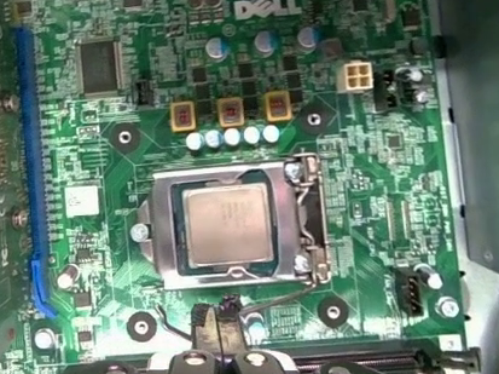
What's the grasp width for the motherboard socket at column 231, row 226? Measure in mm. 46 millimetres
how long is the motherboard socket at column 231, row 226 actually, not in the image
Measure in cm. 6.8 centimetres
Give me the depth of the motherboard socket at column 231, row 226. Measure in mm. 183 millimetres
